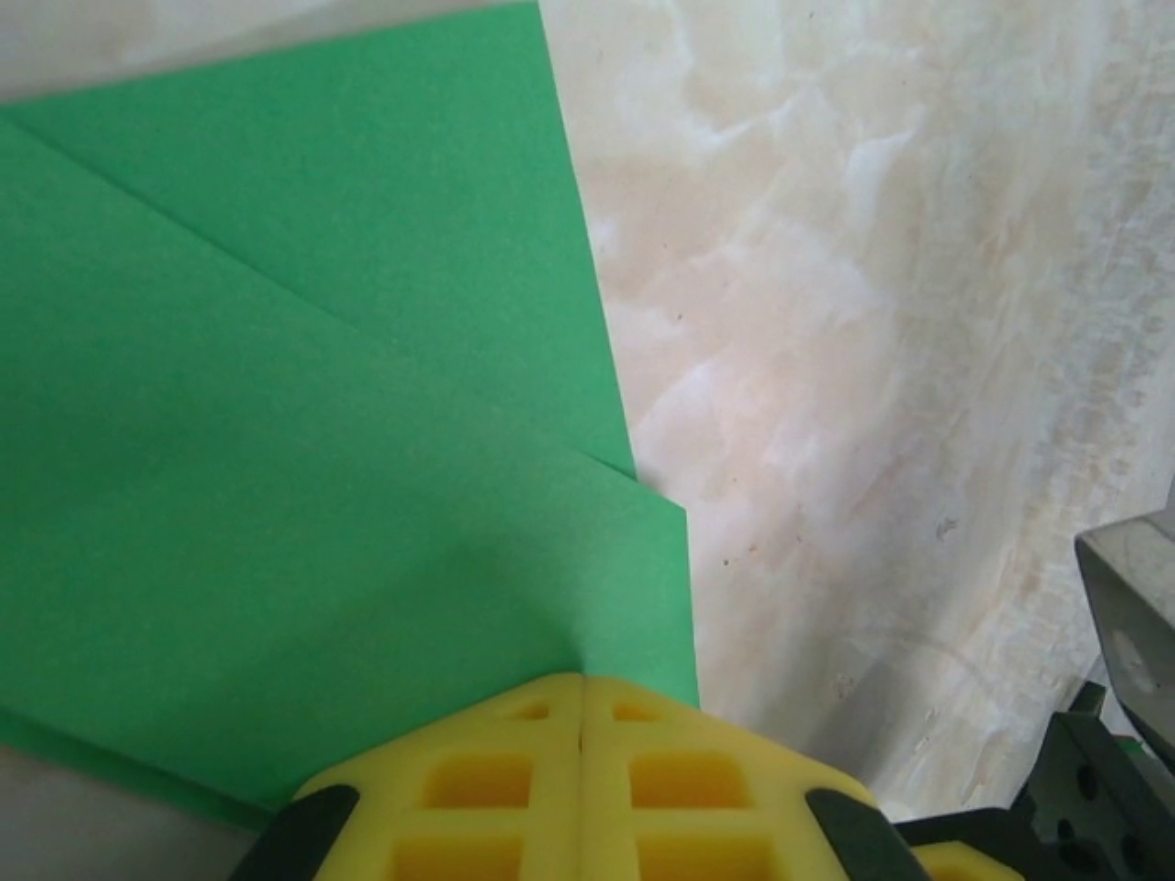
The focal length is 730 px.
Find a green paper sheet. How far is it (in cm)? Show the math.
Pixel: (283, 549)
Edge pixels: (133, 785), (384, 347)
Apparent size = √((384 - 133)² + (785 - 347)²) = 505 px
True size ≈ 4.0 cm
Distance from the camera = focal length × true size / apparent size = 730 × 4.0 / 505 = 5.8 cm
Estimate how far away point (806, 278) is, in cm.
11.0
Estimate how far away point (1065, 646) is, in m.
0.364
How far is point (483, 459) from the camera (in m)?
0.071
